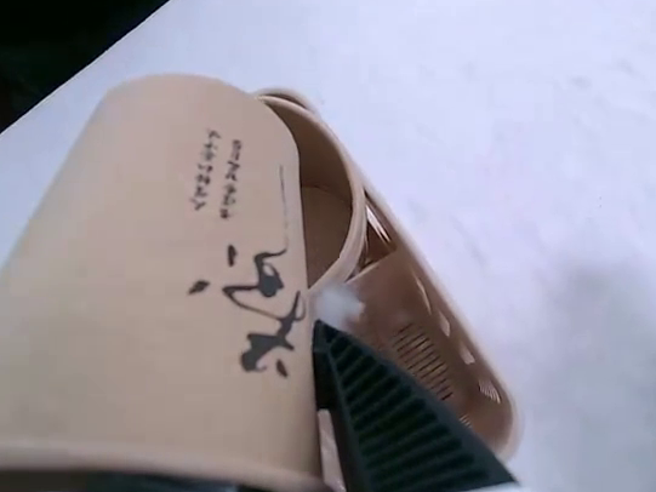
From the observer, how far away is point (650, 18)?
12.15 inches

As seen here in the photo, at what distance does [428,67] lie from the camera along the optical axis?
32.4 cm

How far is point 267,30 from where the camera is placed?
0.343m

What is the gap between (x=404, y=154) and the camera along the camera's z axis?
12.62 inches

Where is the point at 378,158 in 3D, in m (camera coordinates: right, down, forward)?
(0.030, -0.052, 0.323)

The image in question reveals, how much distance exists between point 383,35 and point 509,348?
0.643 feet

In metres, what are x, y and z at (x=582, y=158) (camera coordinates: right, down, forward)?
(0.141, -0.049, 0.306)

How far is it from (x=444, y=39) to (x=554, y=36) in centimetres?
6.2

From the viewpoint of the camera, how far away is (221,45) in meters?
0.347

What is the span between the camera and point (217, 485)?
108mm

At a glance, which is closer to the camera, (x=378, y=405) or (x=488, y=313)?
(x=378, y=405)

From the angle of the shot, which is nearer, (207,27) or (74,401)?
(74,401)

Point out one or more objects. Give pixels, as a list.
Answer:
- basket (443,349)
- paper cup (133,264)

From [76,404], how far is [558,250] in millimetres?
265

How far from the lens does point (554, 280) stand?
0.988 ft

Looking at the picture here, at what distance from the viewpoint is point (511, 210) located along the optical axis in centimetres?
30.8

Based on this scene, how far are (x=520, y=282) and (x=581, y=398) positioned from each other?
0.067 m
